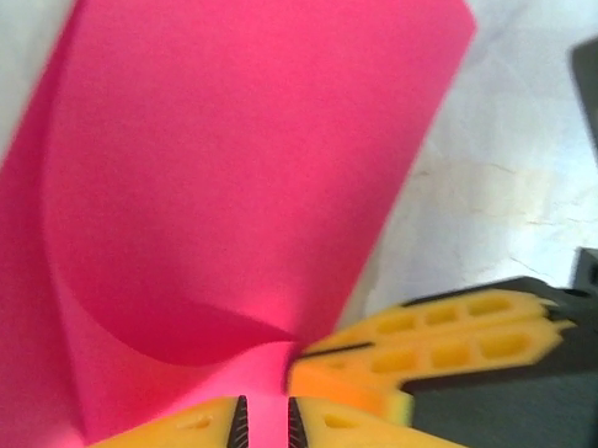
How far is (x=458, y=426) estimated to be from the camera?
9.5 cm

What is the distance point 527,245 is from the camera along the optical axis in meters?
0.222

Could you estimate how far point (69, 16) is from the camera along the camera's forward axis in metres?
0.072

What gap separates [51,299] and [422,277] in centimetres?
12.0

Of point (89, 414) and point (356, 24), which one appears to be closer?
point (89, 414)

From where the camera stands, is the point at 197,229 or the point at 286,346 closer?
the point at 197,229

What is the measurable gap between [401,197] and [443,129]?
0.026 m

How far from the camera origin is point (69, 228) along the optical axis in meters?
0.079

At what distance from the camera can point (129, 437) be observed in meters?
0.070

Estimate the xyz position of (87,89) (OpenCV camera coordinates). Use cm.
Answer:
(-3.4, -2.2, 7.6)

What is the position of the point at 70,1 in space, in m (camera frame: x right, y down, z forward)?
(-0.035, -0.034, 0.071)

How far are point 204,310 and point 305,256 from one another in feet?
0.100

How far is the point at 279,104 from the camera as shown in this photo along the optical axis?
0.343 feet

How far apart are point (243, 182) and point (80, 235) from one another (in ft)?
0.116

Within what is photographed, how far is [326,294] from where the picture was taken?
132 millimetres

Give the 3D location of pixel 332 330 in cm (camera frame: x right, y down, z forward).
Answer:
(0.9, 3.0, 13.8)

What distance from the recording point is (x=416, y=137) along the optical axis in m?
0.142

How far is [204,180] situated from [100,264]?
0.026 m

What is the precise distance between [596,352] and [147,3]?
10.3 cm

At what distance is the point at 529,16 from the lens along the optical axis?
6.69 inches

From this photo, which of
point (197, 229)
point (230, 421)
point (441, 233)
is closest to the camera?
point (230, 421)

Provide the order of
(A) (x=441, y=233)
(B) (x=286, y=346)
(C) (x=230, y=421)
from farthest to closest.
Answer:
(A) (x=441, y=233)
(B) (x=286, y=346)
(C) (x=230, y=421)

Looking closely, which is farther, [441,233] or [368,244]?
[441,233]
